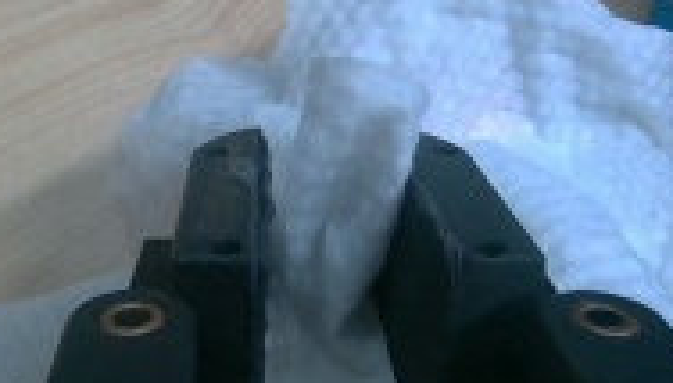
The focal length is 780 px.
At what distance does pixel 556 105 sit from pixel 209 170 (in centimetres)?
6.8

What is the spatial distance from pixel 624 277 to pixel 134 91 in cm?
12.5

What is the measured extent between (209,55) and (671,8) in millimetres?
139

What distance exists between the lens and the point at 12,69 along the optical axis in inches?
6.97

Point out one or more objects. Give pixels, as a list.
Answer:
- white paper towel (495, 152)

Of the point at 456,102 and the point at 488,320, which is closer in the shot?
the point at 488,320

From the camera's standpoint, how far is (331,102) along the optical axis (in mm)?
96

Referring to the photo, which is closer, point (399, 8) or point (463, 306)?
point (463, 306)

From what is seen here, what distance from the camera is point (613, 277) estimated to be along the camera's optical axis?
3.98 inches

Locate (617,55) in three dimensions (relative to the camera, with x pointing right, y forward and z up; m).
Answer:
(0.048, 0.139, 0.024)

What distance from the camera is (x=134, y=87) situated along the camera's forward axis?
7.31 inches

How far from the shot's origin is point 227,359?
77 millimetres

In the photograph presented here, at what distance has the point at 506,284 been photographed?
7.7 cm

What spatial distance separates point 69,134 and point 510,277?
12.6 cm

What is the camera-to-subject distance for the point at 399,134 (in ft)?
0.305

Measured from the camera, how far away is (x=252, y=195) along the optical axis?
8.8 centimetres

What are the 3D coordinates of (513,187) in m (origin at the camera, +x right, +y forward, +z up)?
(0.024, 0.109, 0.001)
